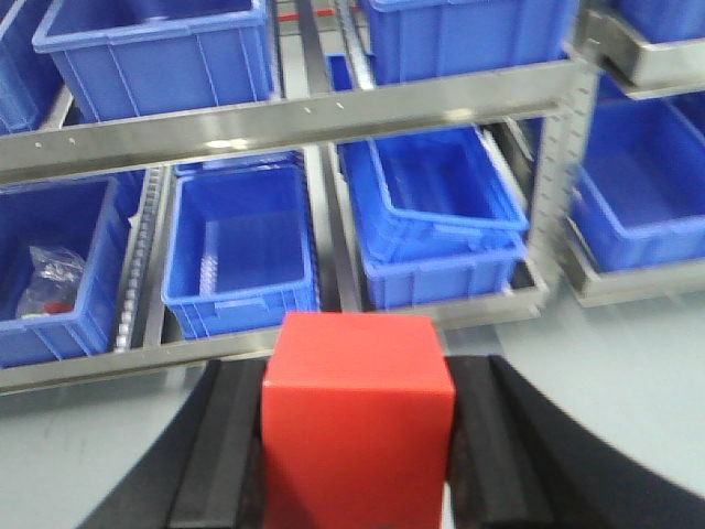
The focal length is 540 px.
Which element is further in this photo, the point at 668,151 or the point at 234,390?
the point at 668,151

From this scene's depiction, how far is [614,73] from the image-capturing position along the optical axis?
1.06 meters

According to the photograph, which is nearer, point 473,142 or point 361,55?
point 361,55

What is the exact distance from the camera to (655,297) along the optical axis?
1502mm

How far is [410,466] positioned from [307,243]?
116.1 cm

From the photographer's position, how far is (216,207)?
4.978ft

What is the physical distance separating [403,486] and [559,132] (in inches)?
47.58

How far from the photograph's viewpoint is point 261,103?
928mm

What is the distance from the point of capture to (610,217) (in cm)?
122.6

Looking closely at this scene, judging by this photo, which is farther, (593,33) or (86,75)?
(593,33)

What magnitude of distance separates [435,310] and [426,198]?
1.047 feet

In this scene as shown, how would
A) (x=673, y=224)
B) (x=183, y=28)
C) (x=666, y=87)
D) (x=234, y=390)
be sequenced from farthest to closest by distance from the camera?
(x=673, y=224), (x=666, y=87), (x=183, y=28), (x=234, y=390)

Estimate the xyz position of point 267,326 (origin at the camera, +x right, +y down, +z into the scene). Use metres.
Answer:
(-0.197, 0.185, 1.292)

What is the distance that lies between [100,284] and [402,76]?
33.28 inches

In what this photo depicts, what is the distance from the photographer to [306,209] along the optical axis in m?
1.34

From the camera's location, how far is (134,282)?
1.39 metres

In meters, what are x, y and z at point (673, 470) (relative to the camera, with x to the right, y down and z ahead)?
(0.658, 0.451, 1.123)

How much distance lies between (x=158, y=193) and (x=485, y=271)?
1.00 metres

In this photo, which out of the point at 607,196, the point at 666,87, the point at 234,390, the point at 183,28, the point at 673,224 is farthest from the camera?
the point at 607,196

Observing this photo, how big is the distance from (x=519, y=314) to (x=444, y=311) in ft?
0.69

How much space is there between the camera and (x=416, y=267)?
115.3 cm

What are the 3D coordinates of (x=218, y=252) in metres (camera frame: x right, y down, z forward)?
(-0.353, 0.012, 1.467)

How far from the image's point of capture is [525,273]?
1334 millimetres
